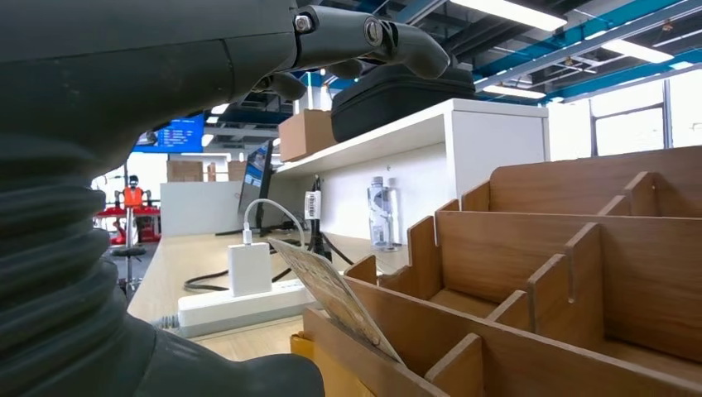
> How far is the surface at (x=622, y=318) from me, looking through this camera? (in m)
0.14m
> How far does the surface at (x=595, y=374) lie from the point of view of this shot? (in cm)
9cm
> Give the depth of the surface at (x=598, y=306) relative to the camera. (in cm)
14cm
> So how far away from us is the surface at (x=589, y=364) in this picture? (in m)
0.09m
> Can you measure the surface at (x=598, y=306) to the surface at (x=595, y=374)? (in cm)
7cm
